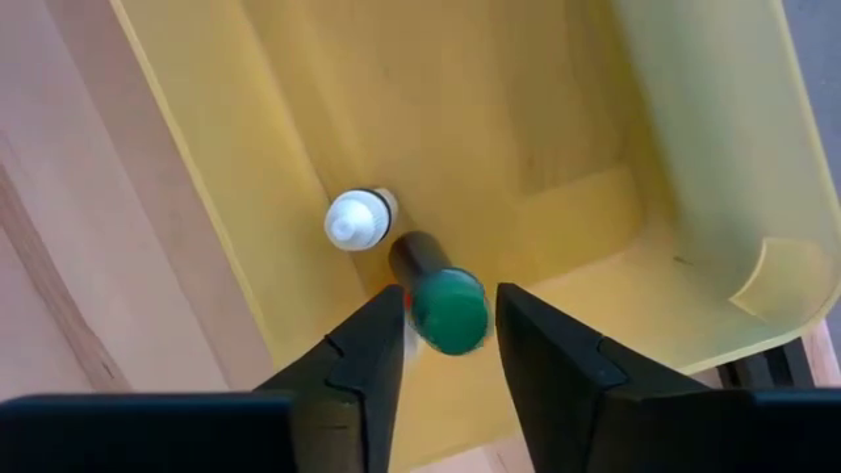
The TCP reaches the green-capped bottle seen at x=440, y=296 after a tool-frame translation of 0.5 cm left, 0.7 cm up and 0.5 cm back.
